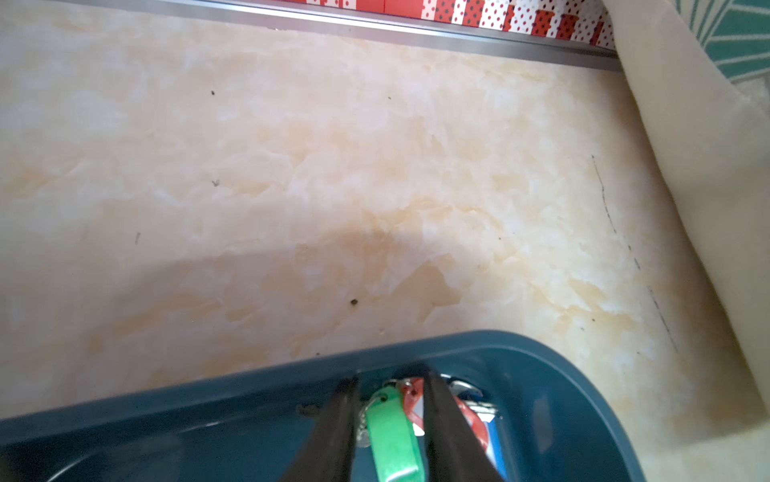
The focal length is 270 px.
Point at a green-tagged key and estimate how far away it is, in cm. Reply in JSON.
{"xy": [399, 442], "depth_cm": 12.5}
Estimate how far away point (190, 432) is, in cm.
12.1
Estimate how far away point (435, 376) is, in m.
0.091
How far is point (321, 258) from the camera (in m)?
0.160
